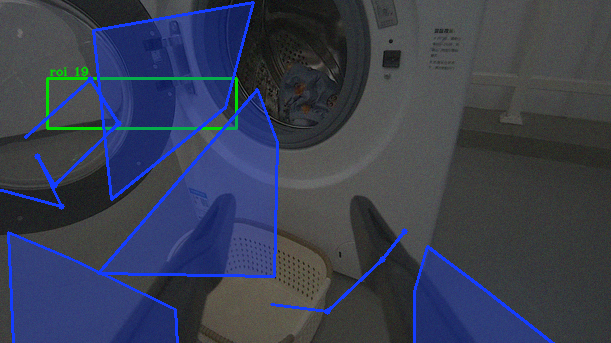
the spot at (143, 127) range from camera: 503 mm
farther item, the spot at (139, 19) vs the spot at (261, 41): the spot at (261, 41)
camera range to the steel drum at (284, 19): 725 mm
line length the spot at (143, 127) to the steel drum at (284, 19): 455 mm
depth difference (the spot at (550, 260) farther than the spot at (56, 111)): 268 mm
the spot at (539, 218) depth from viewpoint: 749 mm
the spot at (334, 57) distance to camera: 717 mm
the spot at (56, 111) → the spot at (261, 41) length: 518 mm
